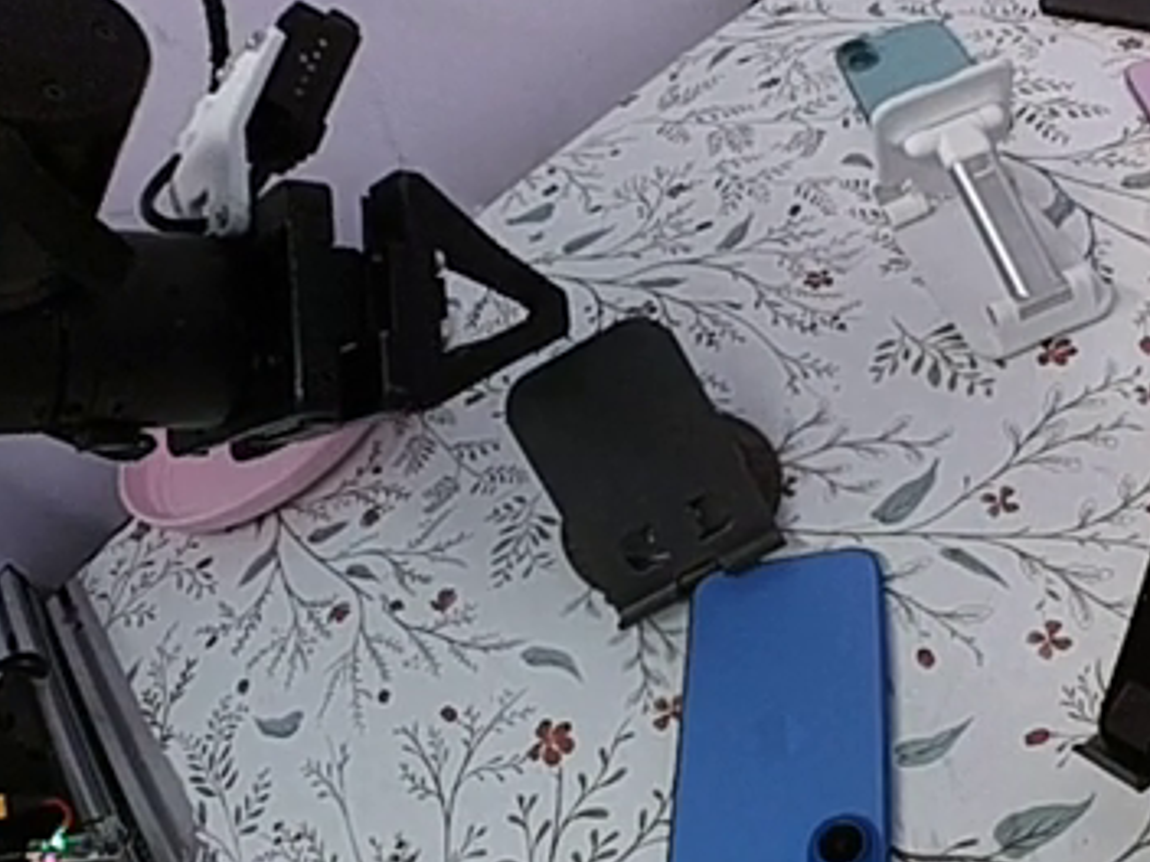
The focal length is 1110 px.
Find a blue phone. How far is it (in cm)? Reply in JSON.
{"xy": [782, 850], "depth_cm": 33.0}
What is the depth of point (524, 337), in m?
0.326
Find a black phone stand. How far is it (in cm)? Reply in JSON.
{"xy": [658, 478], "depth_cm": 40.9}
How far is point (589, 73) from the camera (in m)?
0.767
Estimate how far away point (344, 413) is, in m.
0.291
